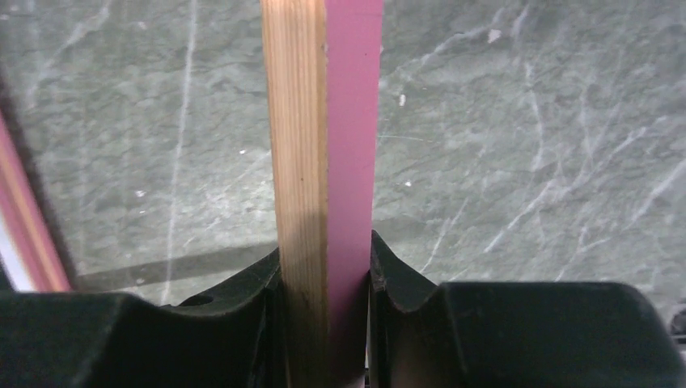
Q: Quick one: depth of the spot at 456,229?
(A) 49.9 cm
(B) 81.8 cm
(C) 134.1 cm
(D) 30.4 cm
A: (D) 30.4 cm
Q: Check whether the spot at 154,212 lies at a greater depth than the spot at 351,67.
(A) Yes
(B) No
A: (A) Yes
Q: What depth does the camera see the spot at 639,86 at?
(A) 7.2 cm
(B) 13.5 cm
(C) 25.4 cm
(D) 47.6 cm
A: (C) 25.4 cm
Q: What's the as-the-crow-flies distance from the spot at 154,212 to the spot at 456,229?
(A) 45.1 cm
(B) 78.0 cm
(C) 26.1 cm
A: (C) 26.1 cm
Q: The spot at 418,200 — depth?
(A) 9.2 cm
(B) 29.3 cm
(C) 13.5 cm
(D) 19.9 cm
A: (B) 29.3 cm
Q: Verify: the spot at 294,248 has smaller depth from the camera than the spot at 578,174.
(A) No
(B) Yes
A: (B) Yes
Q: Straight-line distance, the spot at 578,174 to the spot at 639,86?
(A) 4.1 cm
(B) 7.4 cm
(C) 2.2 cm
(D) 13.5 cm
A: (B) 7.4 cm
